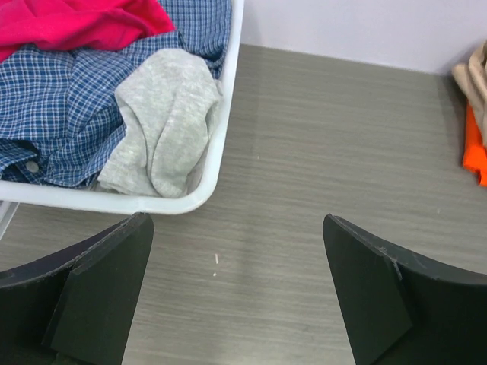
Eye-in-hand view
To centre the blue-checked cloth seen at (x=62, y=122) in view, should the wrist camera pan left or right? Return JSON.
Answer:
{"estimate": "left"}
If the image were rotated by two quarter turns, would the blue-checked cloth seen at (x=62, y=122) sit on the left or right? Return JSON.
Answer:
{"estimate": "right"}
